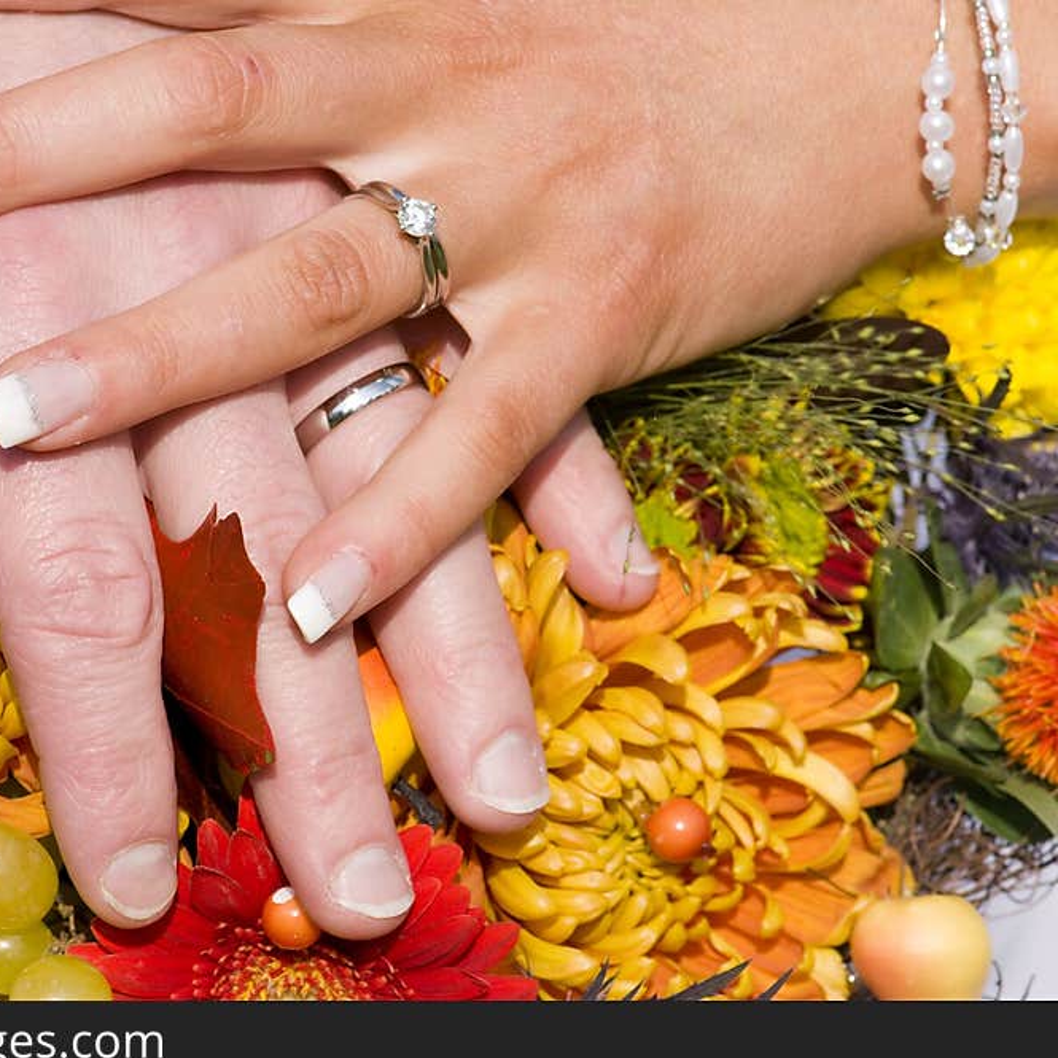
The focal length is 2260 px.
(1) Distance, the diamond engagement ring at (420, 233) to the yellow chrysanthemum at (699, 750) (inches)? Number only.
Solution: 3.4
(2) Now find how far the spot at pixel (740, 182) is from the spot at pixel (793, 38). [inches] Number only.
Solution: 1.1
(3) The yellow chrysanthemum at (699, 750) is less than 19 inches from camera, true? True or false?
Solution: true
(4) Tell me the distance between the camera and the spot at pixel (793, 38). [inches] Number only.
Solution: 14.4
(5) what is distance of the diamond engagement ring at (420, 233) to the camera
[inches] Number only.
Solution: 12.9
(6) Measure how far the spot at pixel (552, 599) and the spot at pixel (1034, 705) are from each other. [inches] Number only.
Solution: 3.4
(7) Estimate the distance from the camera to the spot at pixel (1034, 705). [inches] Number only.
Solution: 14.3
(8) distance from camera to the spot at pixel (740, 182) (inches)? Number only.
Solution: 14.2
